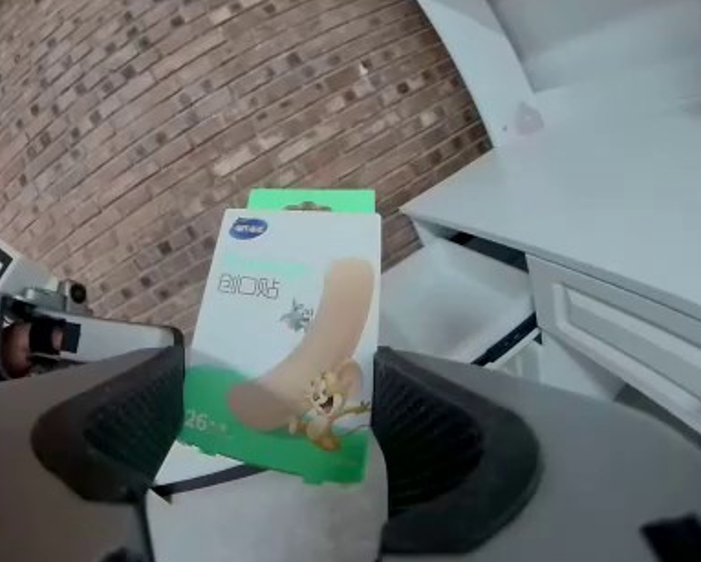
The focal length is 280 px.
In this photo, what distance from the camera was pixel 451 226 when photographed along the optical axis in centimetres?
54.8

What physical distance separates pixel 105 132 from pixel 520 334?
1121 mm

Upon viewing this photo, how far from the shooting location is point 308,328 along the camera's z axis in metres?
0.096

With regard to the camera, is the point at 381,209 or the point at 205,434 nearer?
the point at 205,434

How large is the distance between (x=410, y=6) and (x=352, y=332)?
107.3 cm

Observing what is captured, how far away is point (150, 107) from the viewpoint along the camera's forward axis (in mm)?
543

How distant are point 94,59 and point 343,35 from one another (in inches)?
31.22

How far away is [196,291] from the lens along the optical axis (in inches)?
30.84

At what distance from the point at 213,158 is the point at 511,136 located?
89.0 cm

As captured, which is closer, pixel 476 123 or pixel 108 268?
pixel 108 268

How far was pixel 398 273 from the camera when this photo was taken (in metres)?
0.761

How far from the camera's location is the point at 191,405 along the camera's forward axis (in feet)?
0.289

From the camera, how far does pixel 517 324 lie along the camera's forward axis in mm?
475

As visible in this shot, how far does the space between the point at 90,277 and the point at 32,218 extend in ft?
1.003

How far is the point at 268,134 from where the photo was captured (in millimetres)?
678

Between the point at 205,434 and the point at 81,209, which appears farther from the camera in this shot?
the point at 81,209

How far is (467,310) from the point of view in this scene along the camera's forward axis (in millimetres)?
645

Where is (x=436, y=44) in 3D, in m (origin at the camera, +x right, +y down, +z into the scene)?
(0.335, -0.742, 0.724)

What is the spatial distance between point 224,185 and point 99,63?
577mm

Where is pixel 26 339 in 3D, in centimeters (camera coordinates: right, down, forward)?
(-21.4, 5.8, 11.4)

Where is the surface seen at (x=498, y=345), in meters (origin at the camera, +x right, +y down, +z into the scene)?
(0.250, 0.113, 0.476)
